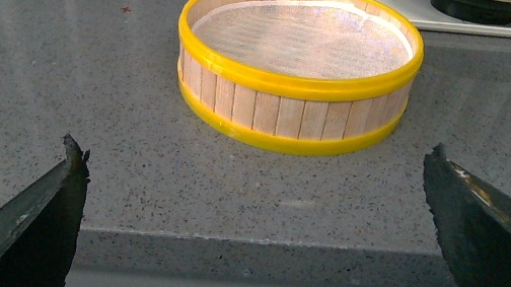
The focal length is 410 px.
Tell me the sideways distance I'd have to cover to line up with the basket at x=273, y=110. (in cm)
right by 3.4cm

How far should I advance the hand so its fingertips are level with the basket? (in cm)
approximately 16.9cm

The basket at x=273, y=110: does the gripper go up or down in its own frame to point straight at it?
down

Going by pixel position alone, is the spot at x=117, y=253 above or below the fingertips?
below

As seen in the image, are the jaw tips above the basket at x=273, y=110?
no

